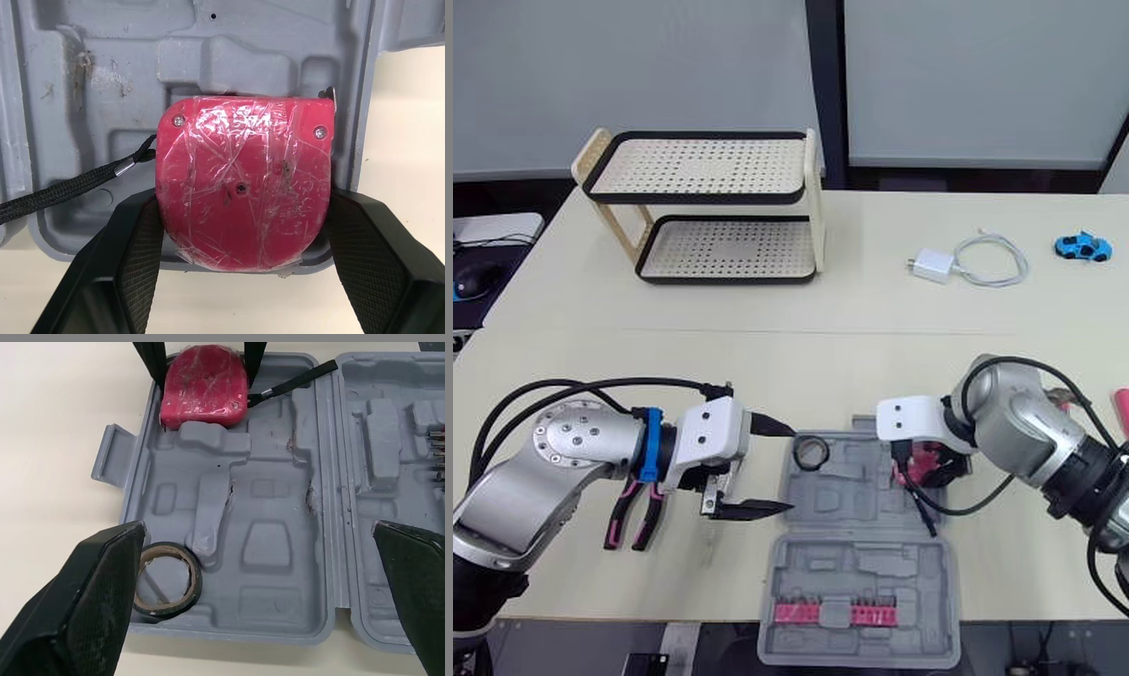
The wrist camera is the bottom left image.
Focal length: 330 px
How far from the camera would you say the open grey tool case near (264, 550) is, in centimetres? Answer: 19.4 cm
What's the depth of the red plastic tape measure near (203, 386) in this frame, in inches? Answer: 9.0 in
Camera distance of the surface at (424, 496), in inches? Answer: 7.9 in
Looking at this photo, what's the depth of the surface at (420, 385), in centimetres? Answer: 23.7 cm
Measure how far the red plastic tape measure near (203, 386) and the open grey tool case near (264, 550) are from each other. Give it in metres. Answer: 0.121 m
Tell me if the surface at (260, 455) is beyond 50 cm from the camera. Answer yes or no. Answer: no
